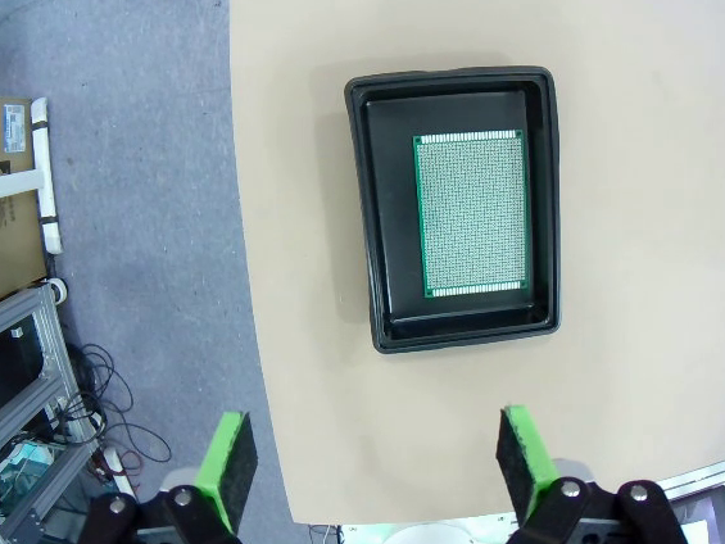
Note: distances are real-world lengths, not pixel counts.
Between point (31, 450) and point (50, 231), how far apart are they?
0.879m

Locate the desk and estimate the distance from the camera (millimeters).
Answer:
(658, 117), 302 millimeters

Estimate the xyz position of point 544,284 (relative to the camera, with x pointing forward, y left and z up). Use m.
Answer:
(0.321, -0.133, -0.009)

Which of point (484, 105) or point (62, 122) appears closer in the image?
point (484, 105)

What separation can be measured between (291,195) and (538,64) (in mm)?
205

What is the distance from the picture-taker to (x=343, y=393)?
1.227 ft

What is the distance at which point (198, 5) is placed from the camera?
1.042m

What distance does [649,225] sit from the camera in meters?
0.327

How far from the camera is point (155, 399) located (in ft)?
4.587

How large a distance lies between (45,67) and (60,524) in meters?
1.895

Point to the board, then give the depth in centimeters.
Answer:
(472, 214), 32.7 centimeters

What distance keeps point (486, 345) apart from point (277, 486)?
4.546ft

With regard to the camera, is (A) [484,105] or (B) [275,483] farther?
(B) [275,483]

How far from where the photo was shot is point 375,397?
374 mm

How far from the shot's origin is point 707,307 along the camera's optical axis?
345 millimetres

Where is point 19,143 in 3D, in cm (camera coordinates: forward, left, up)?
(108.1, 103.4, 38.9)

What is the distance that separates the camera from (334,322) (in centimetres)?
35.6

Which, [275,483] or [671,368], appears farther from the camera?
[275,483]

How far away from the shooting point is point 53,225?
1.211 metres

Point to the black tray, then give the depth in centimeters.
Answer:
(393,220), 33.0 centimeters
